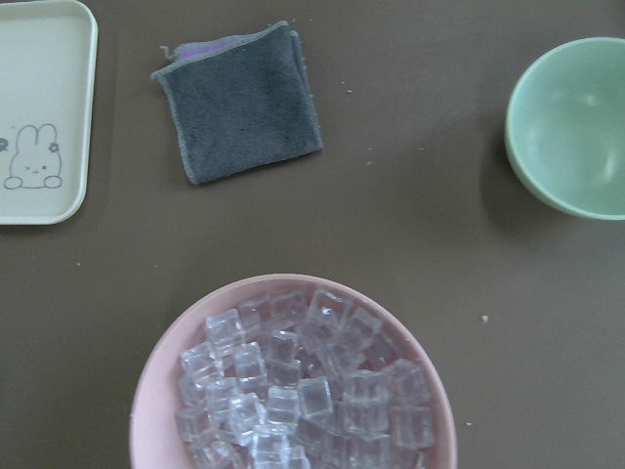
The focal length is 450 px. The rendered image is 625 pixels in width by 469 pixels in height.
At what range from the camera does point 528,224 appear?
367 millimetres

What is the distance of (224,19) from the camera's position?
1.406ft

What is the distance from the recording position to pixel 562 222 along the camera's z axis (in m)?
0.364

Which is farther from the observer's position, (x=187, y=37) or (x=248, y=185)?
(x=187, y=37)

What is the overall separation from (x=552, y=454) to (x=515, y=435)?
0.097 ft

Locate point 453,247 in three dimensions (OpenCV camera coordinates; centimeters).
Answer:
(11.5, 1.2, 37.2)

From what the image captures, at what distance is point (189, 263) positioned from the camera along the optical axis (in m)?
0.398

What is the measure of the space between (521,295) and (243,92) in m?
0.293

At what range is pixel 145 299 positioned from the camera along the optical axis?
39.8 centimetres

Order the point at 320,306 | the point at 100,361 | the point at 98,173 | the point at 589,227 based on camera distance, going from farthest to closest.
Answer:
the point at 98,173, the point at 100,361, the point at 589,227, the point at 320,306

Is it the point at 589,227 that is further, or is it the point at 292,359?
the point at 589,227

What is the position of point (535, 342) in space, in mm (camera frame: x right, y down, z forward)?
(174, 86, 354)

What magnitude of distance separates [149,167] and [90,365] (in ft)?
0.602

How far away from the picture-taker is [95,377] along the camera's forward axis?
1.290 ft

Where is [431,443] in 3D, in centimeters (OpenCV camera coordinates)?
(7.2, 13.0, 27.8)

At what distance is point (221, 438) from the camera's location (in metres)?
0.319

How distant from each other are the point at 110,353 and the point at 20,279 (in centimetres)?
11.4

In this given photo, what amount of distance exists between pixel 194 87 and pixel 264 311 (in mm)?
222

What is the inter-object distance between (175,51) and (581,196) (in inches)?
14.60

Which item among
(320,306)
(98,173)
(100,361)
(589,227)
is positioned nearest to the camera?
(320,306)

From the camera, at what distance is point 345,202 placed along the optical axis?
0.389 metres

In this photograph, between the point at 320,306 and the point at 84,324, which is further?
the point at 84,324

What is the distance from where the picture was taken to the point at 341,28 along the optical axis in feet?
1.354
